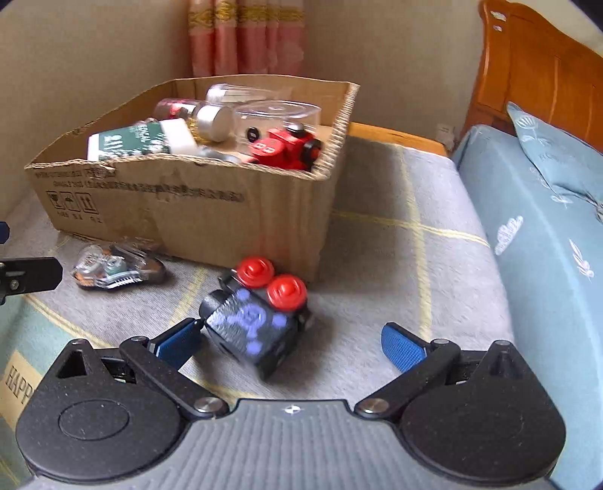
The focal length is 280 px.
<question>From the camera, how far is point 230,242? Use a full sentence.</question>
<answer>The range from the camera to point 230,242 is 6.0 in.</answer>
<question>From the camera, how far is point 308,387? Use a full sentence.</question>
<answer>The range from the camera to point 308,387 is 5.2 in.</answer>
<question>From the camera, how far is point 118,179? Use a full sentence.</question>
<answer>The range from the camera to point 118,179 is 5.4 in.</answer>
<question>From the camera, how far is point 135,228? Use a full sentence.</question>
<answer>The range from the camera to point 135,228 is 6.5 in.</answer>
